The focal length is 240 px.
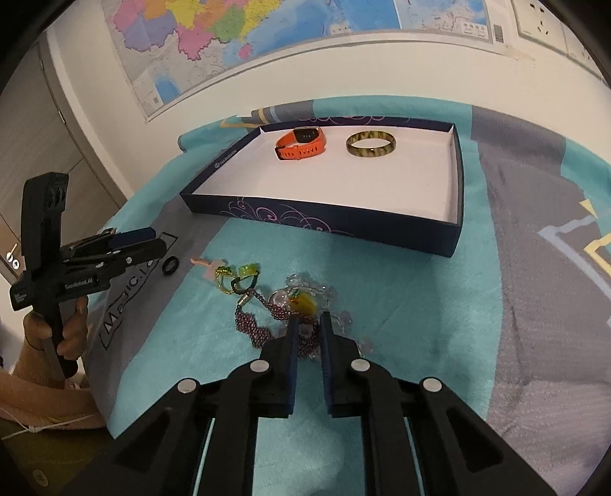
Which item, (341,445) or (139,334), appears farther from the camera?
(139,334)

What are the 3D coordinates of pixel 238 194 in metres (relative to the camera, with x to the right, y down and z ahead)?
(-0.081, -0.083, 0.261)

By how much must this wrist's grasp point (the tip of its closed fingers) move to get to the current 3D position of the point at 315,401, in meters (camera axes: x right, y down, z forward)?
(0.003, 0.038, -0.017)

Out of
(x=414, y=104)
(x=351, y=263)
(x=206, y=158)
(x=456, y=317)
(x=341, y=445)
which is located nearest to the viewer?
(x=341, y=445)

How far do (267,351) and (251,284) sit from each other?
0.091 metres

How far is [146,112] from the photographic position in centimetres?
51.3

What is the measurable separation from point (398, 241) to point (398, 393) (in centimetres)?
11.4

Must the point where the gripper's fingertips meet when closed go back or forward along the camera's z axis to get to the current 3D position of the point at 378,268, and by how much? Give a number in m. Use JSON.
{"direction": "forward", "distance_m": 0.024}

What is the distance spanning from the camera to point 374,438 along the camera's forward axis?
0.046 m

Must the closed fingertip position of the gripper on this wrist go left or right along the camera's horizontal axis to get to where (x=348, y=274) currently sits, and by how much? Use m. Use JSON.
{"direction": "right", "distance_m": 0.027}

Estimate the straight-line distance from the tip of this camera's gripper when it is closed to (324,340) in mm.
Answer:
31

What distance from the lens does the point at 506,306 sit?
10.7 centimetres

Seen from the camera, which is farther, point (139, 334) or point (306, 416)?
point (139, 334)

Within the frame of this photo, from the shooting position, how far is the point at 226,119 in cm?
42.8

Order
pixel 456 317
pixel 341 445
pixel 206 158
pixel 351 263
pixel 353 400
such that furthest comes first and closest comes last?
pixel 206 158
pixel 351 263
pixel 456 317
pixel 341 445
pixel 353 400

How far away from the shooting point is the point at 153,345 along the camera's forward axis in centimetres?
16.2

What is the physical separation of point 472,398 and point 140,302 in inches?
11.36

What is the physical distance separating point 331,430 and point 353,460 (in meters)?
0.022

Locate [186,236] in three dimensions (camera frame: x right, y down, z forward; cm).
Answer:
(-13.9, -3.2, 24.5)

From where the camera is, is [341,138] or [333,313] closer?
[333,313]

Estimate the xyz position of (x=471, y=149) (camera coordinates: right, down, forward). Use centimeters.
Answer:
(19.9, -13.9, 20.6)

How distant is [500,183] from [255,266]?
0.251 m

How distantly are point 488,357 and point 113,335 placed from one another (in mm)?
324

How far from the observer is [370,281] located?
14.9 centimetres

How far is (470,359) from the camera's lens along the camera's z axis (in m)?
0.099

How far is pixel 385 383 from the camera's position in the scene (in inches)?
2.62

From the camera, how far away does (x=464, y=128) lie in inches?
9.26
